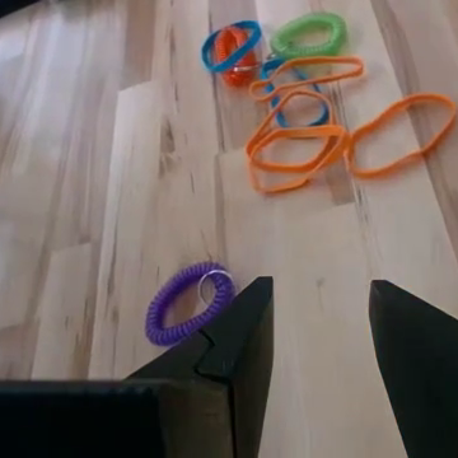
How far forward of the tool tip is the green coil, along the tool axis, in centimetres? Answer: 24.5cm
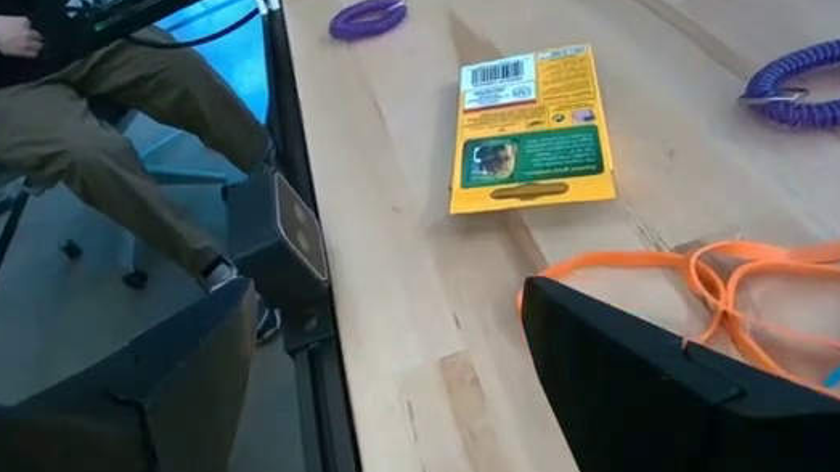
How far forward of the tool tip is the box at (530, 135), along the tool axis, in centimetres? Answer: 15.3cm
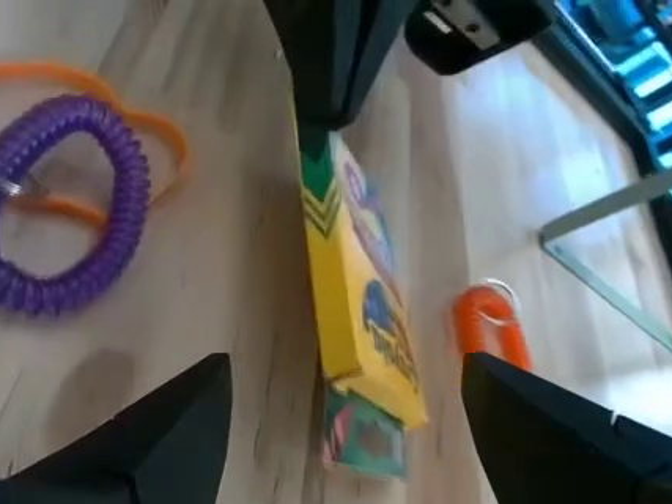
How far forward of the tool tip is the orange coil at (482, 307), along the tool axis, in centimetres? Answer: 12.6cm
